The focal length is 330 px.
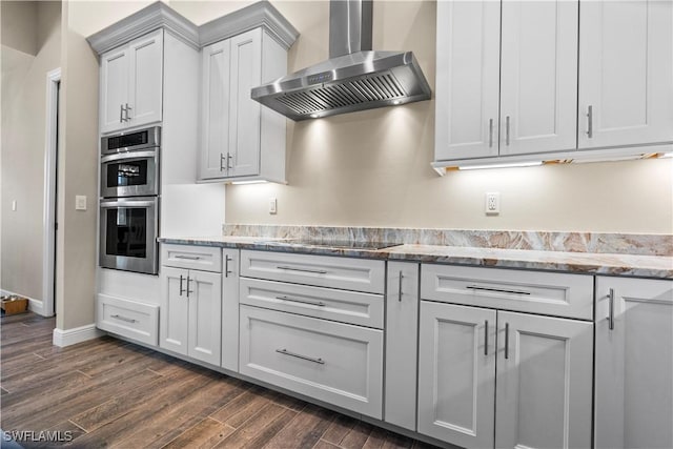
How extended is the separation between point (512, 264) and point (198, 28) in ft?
9.12

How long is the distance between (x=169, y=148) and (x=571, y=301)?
2.62 m

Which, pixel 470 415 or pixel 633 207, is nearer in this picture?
pixel 470 415

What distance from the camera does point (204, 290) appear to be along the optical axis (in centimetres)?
216

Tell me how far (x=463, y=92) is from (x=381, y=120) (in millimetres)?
662

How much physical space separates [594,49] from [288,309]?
192cm

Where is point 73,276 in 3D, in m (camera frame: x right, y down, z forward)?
(-2.12, 0.42, 2.66)

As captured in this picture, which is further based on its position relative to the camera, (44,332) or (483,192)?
(44,332)

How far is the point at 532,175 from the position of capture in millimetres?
1858

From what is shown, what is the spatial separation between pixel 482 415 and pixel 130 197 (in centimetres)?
273

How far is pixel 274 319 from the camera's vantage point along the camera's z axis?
73.4 inches

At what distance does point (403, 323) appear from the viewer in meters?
1.52

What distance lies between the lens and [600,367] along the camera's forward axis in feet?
3.92

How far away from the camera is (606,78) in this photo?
145cm

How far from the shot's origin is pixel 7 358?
7.80ft

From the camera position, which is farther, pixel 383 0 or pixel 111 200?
pixel 111 200

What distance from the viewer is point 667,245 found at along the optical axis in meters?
1.57

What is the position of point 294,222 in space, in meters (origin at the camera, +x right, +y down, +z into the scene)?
(-0.33, -0.02, 2.61)

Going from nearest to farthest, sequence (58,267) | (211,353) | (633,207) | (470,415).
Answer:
(470,415)
(633,207)
(211,353)
(58,267)

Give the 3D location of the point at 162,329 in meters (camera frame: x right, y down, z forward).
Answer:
(-1.25, 0.76, 2.37)

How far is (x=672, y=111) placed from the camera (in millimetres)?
1346

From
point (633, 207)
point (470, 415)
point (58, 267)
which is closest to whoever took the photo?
point (470, 415)

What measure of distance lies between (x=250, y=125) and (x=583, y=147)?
2.03 m
